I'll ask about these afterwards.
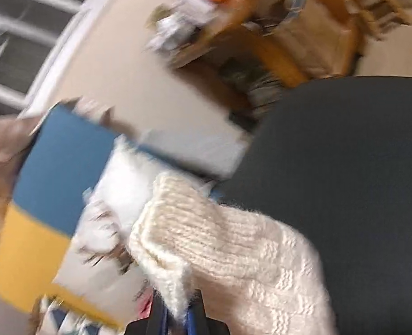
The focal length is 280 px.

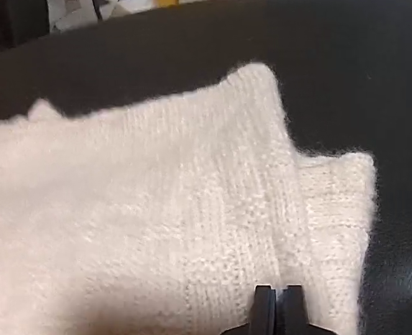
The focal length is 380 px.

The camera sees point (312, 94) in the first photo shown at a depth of 32.7 cm.
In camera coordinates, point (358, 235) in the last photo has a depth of 13.1 cm.
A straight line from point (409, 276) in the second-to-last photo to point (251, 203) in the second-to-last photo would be 19.7 cm long.
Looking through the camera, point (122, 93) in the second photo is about 27.1 cm away.
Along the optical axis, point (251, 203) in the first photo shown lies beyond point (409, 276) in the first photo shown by 17.8 cm.
